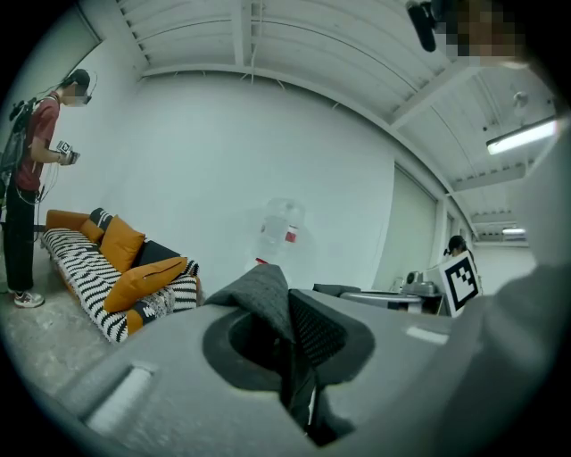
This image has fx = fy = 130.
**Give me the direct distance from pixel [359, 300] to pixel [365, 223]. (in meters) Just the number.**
1.314

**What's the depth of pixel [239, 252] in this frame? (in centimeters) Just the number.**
104.2

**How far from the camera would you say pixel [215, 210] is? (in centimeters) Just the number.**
103.0

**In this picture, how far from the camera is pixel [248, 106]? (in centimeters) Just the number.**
111.2

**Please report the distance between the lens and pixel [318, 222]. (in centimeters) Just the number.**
115.6

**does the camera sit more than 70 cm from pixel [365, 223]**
Yes

